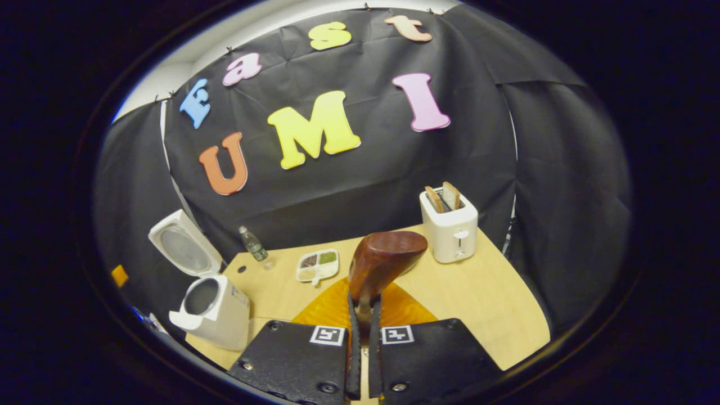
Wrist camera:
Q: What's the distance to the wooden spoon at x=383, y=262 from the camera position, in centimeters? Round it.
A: 7 cm
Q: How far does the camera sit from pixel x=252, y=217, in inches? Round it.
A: 32 in
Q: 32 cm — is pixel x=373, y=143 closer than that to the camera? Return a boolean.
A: false
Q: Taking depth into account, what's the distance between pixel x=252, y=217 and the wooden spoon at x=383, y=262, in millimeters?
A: 940 mm
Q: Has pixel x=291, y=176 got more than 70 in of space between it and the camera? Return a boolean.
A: false
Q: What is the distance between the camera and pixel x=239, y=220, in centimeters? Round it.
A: 81 cm
